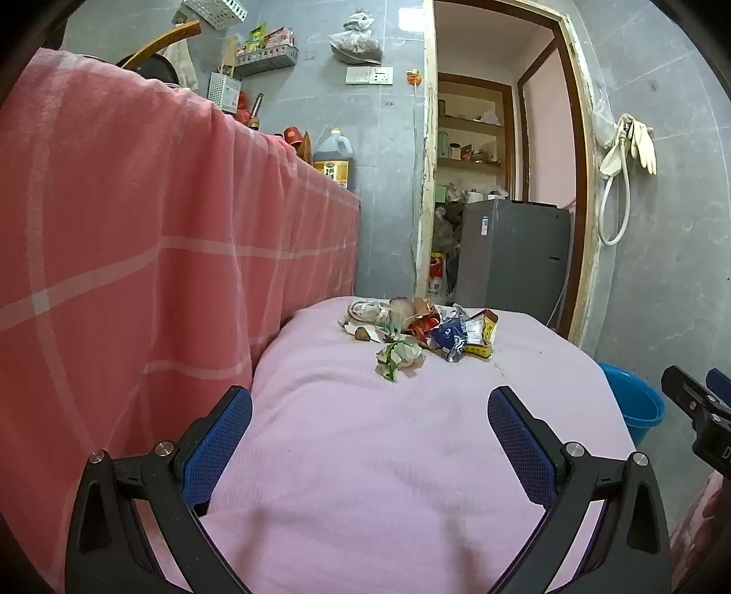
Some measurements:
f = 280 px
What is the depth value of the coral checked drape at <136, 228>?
Seen from the camera, the coral checked drape at <136, 228> lies at a depth of 111 mm.
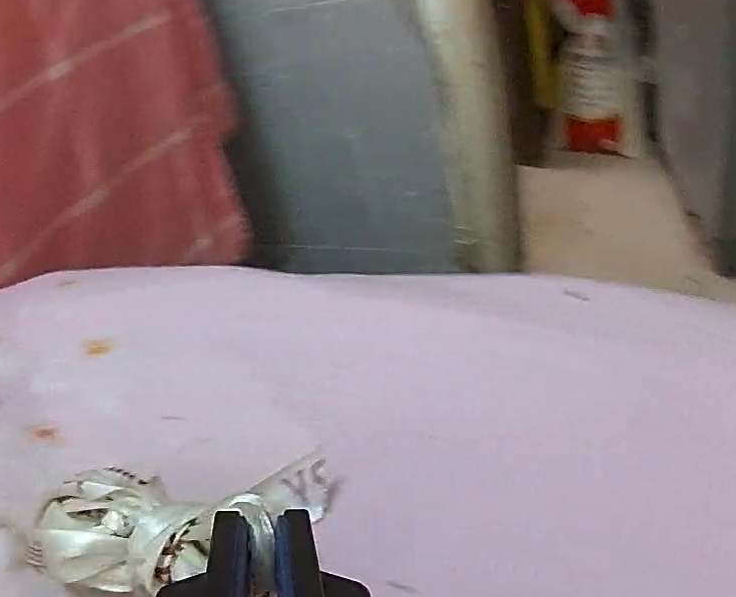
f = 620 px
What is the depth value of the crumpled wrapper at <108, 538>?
Seen from the camera, the crumpled wrapper at <108, 538> lies at a depth of 140 mm.
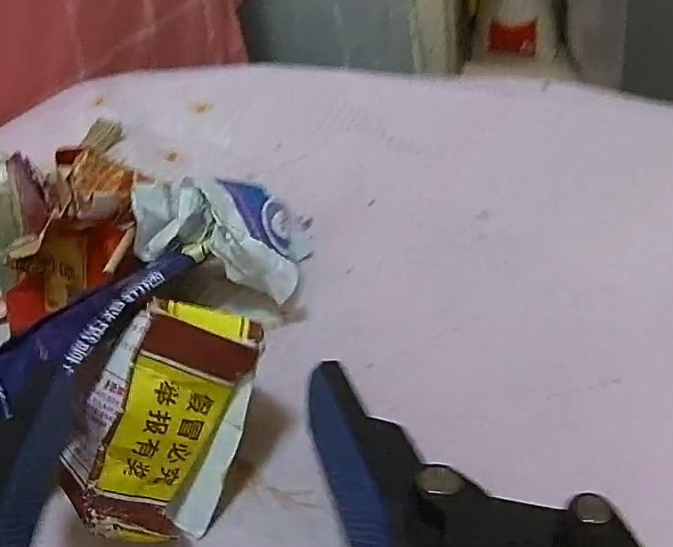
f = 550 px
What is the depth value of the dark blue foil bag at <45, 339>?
Seen from the camera, the dark blue foil bag at <45, 339> lies at a depth of 123 mm.
